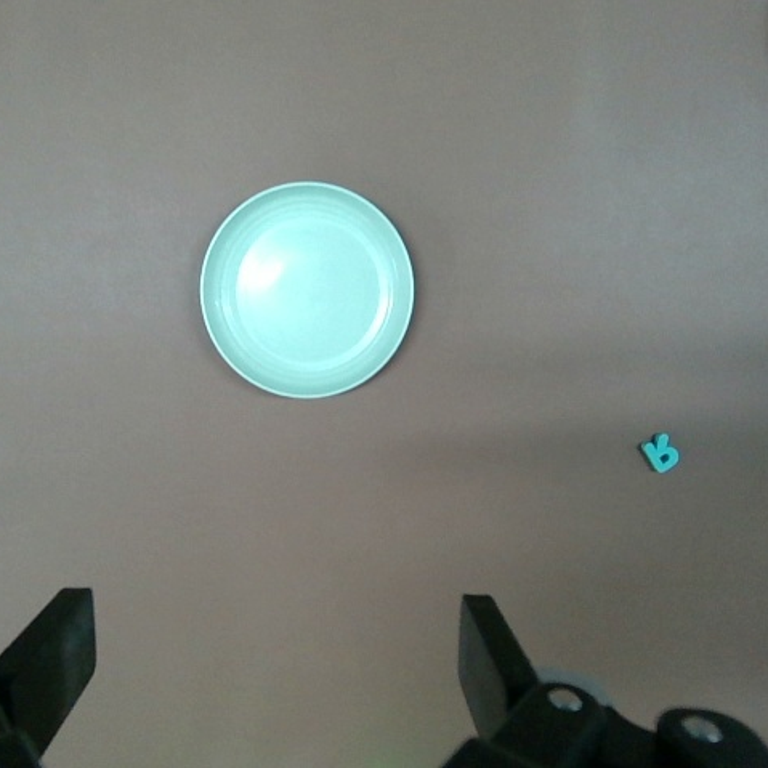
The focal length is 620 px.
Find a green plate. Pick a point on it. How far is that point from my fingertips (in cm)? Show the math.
Where the fingertips would meet: at (278, 625), depth ≈ 16.4 cm
Green plate: at (307, 291), depth ≈ 60.0 cm
Ahead = object depth - fingertip depth = 60.0 - 16.4 = 43.6 cm
Right of the fingertips ≈ 0.0 cm
Down from the fingertips ≈ -15.8 cm
Distance = √(ahead² + right² + down²) = √(43.6² + 0.0² + (-15.8)²) = 46.4 cm
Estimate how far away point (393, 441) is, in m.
0.625
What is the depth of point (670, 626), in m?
0.644
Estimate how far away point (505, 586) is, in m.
0.643
